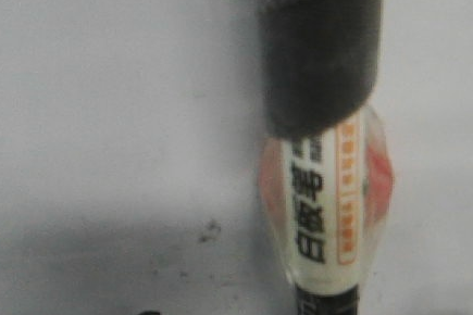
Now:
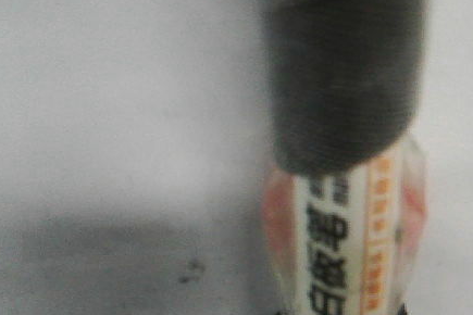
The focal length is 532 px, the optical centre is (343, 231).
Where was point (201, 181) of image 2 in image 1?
[221, 153]
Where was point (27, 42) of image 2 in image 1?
[84, 38]
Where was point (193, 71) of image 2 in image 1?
[216, 62]
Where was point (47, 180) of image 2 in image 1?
[94, 152]
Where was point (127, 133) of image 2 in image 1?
[162, 112]
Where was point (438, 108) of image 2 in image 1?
[414, 92]
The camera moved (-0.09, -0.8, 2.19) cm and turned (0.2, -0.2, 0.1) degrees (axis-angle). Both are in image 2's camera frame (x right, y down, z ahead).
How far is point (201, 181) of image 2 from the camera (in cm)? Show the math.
Same point in image 1: (221, 153)
Lens distortion: small
Without the rotation = (221, 153) rotated by (-0.2, 0.2, -0.1) degrees = (223, 155)
Parallax in y = 155 - 181 = -26 px
Pixels from centre = 155 - 231 = -76 px
Depth = (focal length * move down - pixels from centre * move ahead) / parallax = (532 * (-0.8) - (-76) * 2.19) / (-26) = (-425.6 - (-166.44)) / (-26) = -259.16 / (-26) = 10.0 cm
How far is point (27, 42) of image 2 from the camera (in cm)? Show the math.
Same point in image 1: (84, 38)
Lens distortion: small
Without the rotation = (84, 38) rotated by (-0.2, 0.2, -0.1) degrees = (86, 41)
Parallax in x = 86 - 27 = 59 px
Pixels from centre = 86 - 343 = -257 px
Depth = (focal length * move right - pixels from centre * move ahead) / parallax = (532 * (-0.09) - (-257) * 2.19) / 59 = (-47.88 - (-562.83)) / 59 = 514.95 / 59 = 8.7 cm
